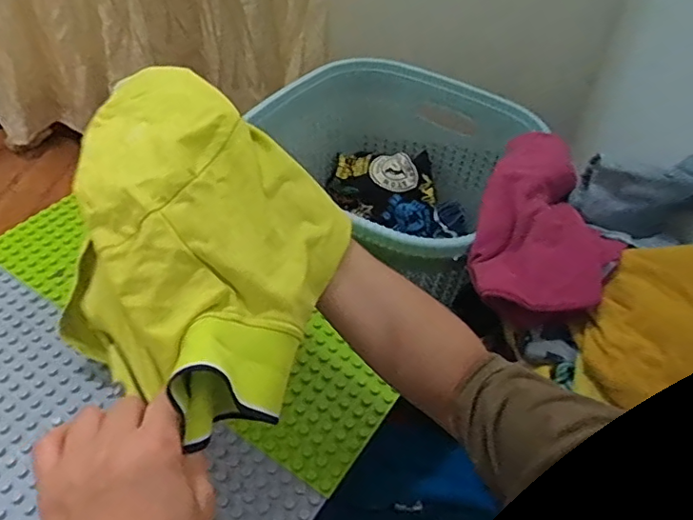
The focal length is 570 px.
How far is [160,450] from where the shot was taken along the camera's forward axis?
28.7cm

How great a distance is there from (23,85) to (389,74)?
78.3 cm

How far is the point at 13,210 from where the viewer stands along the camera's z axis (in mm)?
1099

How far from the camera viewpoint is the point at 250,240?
387 millimetres

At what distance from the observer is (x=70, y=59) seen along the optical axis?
111.1cm

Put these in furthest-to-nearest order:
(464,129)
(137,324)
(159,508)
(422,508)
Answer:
(464,129) > (422,508) > (137,324) > (159,508)

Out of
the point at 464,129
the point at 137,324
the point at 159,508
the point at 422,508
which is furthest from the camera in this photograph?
the point at 464,129

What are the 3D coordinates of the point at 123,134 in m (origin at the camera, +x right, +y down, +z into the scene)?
(-0.161, -0.090, 0.408)

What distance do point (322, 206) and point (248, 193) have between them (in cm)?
5.9

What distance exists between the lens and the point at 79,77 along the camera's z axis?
44.99 inches

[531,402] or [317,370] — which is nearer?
[531,402]

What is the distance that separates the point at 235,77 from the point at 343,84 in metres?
0.21

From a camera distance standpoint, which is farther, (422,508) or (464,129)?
(464,129)

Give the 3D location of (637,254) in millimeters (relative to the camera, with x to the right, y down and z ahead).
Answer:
(330, -6, 641)

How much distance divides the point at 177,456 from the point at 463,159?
2.770 ft

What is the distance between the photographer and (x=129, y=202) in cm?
37.0

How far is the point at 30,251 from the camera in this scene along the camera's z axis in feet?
2.20

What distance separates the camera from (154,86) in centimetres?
42.9

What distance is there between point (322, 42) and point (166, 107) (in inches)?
24.90

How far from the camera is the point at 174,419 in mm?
300

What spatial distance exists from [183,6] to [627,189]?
2.596 ft

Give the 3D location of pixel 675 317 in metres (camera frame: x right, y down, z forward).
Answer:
(0.346, 0.061, 0.594)

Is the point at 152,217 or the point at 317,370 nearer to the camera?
the point at 152,217
